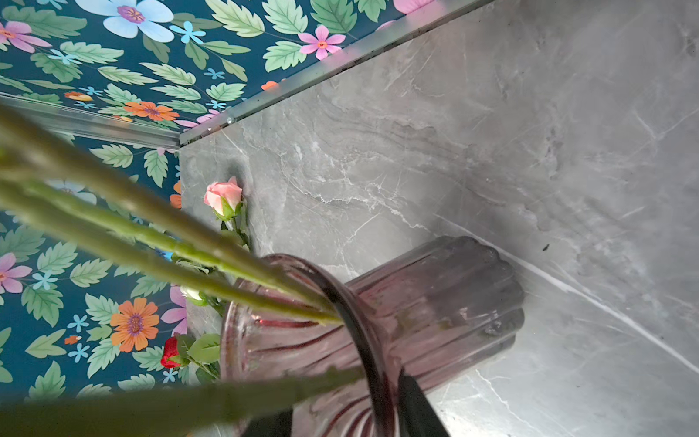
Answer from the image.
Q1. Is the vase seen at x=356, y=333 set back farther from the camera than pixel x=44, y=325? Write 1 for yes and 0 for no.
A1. 0

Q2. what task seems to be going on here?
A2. putting flowers in a vase

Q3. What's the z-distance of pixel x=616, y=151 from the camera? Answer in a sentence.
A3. The z-distance from the camera to pixel x=616, y=151 is 22.4 centimeters.

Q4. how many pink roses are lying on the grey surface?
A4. there's one pink rose.

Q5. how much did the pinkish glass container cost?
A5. i can't tell its price from the photo.

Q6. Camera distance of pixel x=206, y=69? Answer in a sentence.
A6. From the lens, pixel x=206, y=69 is about 40.7 centimeters away.

